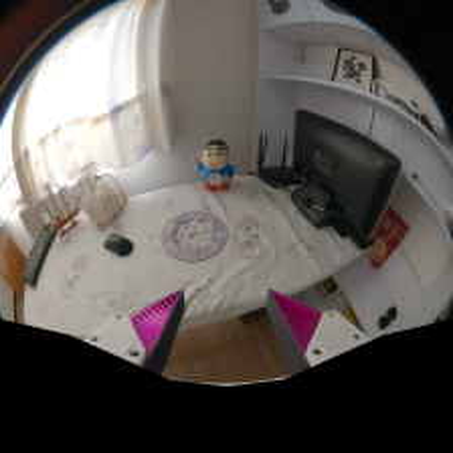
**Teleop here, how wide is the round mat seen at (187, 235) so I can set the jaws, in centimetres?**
Around 22.5 centimetres.

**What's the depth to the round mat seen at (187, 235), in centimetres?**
Around 57.4 centimetres.

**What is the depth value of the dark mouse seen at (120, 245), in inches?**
Around 19.5 inches.

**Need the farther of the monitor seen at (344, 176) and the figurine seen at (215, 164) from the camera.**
The figurine.

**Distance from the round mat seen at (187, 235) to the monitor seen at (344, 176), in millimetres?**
Around 564 millimetres.

